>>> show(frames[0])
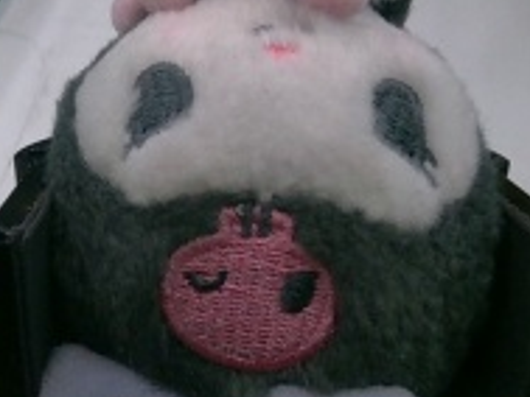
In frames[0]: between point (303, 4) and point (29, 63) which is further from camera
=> My answer is point (29, 63).
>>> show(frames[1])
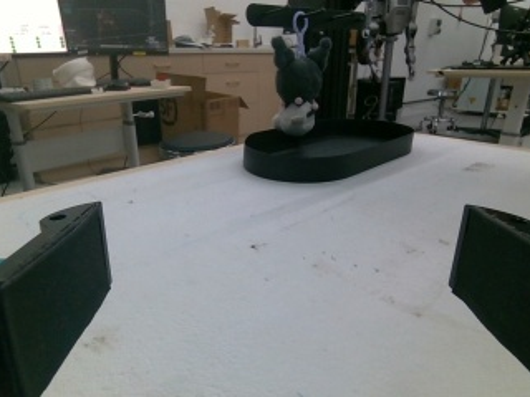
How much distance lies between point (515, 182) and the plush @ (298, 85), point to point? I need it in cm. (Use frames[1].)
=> Looks like 27.7 centimetres.
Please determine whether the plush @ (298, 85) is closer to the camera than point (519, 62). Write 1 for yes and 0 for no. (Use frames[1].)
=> 1
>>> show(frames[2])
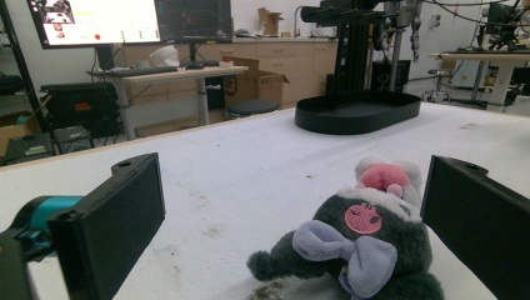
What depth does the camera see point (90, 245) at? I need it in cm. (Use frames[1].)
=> I'd estimate 8.0 centimetres.
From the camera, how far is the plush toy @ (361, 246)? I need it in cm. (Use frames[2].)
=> That's 12.9 centimetres.
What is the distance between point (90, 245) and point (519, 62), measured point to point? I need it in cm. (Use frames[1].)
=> Somewhere around 230.0 centimetres.
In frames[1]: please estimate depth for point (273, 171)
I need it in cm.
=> About 41.5 centimetres.
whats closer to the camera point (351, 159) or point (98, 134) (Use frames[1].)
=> Pretty sure it's point (351, 159).
